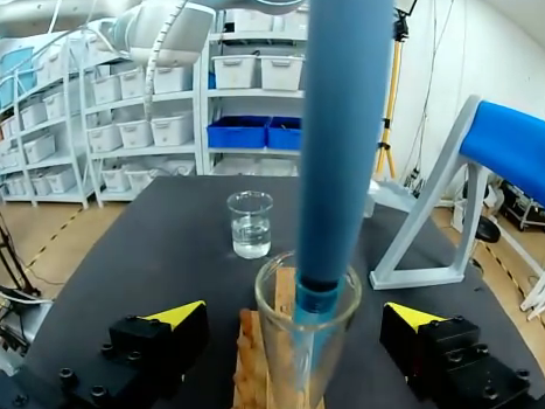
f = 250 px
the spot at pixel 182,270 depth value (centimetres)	33.4
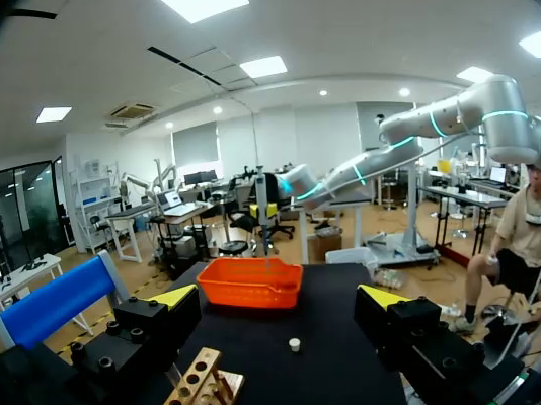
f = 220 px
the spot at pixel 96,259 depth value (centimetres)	29.5
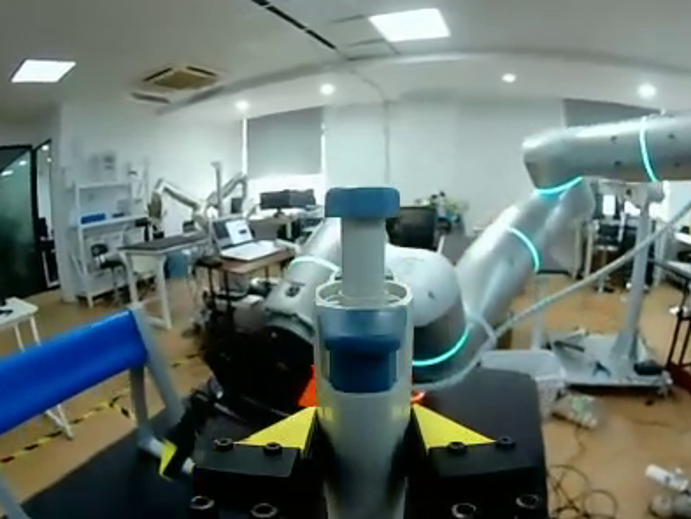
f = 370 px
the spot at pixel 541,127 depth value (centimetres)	456.2
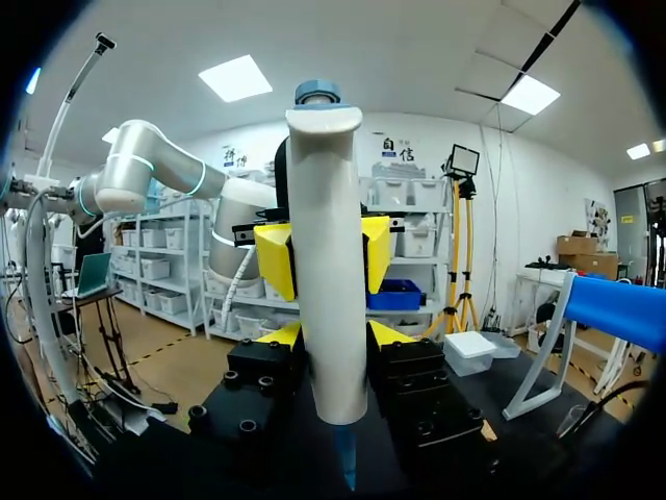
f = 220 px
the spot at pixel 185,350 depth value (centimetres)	157.2
